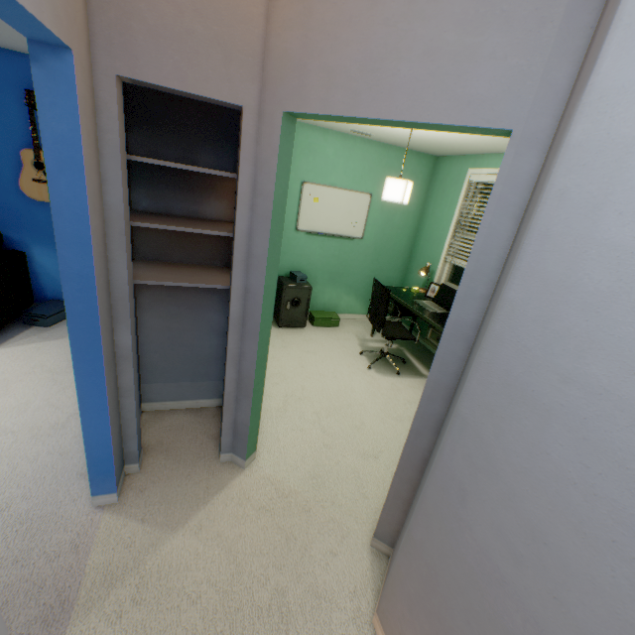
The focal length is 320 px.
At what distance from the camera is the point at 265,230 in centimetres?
158

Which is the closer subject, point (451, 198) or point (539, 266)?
point (539, 266)

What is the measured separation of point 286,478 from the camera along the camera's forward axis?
214 centimetres

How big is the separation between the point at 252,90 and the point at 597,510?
5.89 feet

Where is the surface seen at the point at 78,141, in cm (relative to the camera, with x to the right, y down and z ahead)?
(-85, -63, 113)

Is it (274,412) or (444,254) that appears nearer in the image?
(274,412)

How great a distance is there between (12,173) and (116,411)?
3.11 metres

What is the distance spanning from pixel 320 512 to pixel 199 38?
2464mm

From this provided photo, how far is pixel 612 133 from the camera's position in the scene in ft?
2.18

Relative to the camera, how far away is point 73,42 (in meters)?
1.03

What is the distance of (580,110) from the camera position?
0.72 metres

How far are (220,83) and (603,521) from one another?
1.86 metres

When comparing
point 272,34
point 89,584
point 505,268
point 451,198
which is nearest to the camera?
point 505,268

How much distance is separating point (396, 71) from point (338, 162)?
123 inches

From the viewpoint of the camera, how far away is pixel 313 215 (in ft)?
13.9

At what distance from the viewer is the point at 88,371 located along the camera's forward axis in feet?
4.80

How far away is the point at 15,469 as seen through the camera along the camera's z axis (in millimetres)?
1889

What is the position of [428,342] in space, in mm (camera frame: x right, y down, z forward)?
(1183, 271, 3395)

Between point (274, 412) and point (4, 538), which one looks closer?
point (4, 538)

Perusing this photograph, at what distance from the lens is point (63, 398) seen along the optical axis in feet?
8.14

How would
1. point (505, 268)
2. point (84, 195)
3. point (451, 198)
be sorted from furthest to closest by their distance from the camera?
point (451, 198) → point (84, 195) → point (505, 268)

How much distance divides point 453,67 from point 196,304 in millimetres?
1948

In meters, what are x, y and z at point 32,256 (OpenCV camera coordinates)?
(-3.13, -0.67, 3.49)
